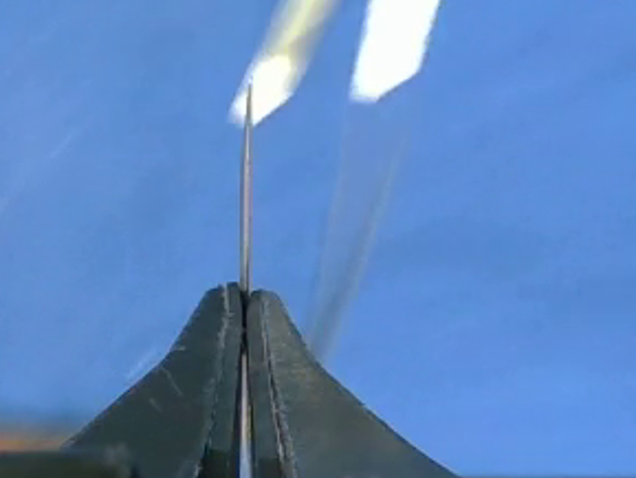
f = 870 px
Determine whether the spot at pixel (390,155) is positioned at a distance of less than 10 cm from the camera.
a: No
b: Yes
a
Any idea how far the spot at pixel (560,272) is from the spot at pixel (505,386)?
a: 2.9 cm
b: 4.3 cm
b
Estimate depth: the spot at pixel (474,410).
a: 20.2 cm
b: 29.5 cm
b
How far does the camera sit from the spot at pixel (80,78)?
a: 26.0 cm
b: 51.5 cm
a
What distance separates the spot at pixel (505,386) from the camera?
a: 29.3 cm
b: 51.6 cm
a
